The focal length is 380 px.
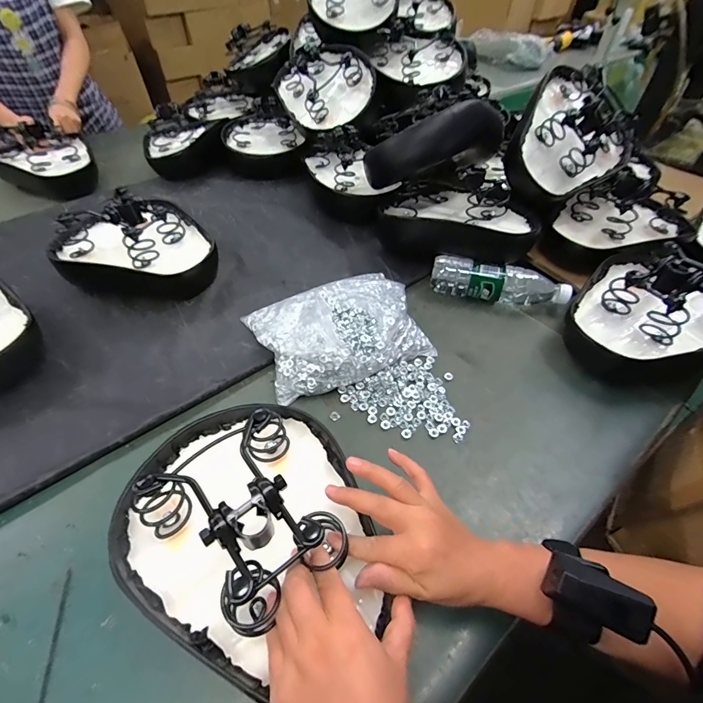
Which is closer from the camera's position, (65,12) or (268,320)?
(268,320)

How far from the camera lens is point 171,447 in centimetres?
41.7

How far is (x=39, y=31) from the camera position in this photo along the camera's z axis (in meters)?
0.96

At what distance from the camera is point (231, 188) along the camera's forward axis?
3.014 feet

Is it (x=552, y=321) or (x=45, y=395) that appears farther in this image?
(x=552, y=321)

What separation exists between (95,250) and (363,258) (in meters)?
0.47

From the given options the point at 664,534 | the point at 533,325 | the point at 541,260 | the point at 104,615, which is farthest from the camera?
the point at 541,260

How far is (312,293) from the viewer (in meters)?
0.61

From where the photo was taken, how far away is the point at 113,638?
0.35 metres

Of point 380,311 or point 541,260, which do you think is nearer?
point 380,311

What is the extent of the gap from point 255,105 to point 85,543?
0.98 m

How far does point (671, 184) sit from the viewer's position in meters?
1.04

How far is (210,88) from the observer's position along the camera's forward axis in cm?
115.0

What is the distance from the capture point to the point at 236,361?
551 mm

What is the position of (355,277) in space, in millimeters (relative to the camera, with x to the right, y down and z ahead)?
(7, -125, 638)

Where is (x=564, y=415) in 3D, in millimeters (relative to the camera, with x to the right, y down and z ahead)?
(291, 87, 514)

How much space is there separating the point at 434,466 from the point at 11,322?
59.9 centimetres

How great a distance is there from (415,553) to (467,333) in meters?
0.38

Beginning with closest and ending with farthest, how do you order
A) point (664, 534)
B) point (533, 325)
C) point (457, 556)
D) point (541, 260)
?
point (457, 556) → point (664, 534) → point (533, 325) → point (541, 260)

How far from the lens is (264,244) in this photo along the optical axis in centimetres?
73.6

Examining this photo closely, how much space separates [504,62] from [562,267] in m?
1.69

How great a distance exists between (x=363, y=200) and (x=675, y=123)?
110.1 centimetres

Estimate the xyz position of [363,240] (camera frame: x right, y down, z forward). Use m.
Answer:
(0.025, -0.225, 0.759)
